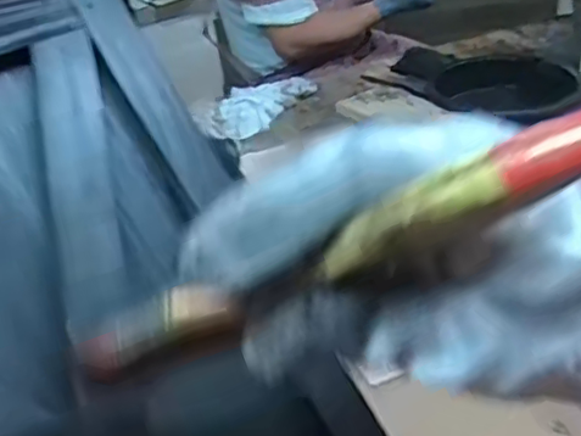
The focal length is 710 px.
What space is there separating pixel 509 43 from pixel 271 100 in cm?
48.9

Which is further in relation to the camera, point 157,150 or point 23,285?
point 157,150

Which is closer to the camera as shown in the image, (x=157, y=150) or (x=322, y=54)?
(x=157, y=150)

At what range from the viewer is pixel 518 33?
1.397m

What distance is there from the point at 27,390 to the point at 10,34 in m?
0.149

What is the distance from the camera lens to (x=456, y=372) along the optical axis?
17.8cm

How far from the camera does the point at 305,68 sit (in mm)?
1579

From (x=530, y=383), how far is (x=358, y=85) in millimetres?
1129

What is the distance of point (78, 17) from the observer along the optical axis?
0.318 metres

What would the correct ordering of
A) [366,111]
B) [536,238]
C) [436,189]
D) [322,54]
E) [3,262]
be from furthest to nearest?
[322,54]
[366,111]
[3,262]
[536,238]
[436,189]

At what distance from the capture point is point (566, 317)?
0.590ft

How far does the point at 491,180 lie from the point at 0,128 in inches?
8.76

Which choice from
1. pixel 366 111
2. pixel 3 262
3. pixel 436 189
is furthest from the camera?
pixel 366 111

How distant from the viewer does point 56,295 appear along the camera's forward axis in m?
0.277

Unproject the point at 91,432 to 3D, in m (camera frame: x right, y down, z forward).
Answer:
(-0.073, 0.079, 0.260)

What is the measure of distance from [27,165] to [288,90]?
95.8 centimetres

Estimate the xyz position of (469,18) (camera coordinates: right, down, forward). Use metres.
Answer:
(0.476, -0.530, 1.912)

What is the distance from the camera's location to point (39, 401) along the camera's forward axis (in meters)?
0.258

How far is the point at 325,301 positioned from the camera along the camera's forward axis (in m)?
0.174

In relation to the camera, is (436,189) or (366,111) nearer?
(436,189)

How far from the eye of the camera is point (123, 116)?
316 millimetres

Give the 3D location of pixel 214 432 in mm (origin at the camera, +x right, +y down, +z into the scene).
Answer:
(-30, 85, 281)

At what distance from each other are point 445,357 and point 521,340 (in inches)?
0.74
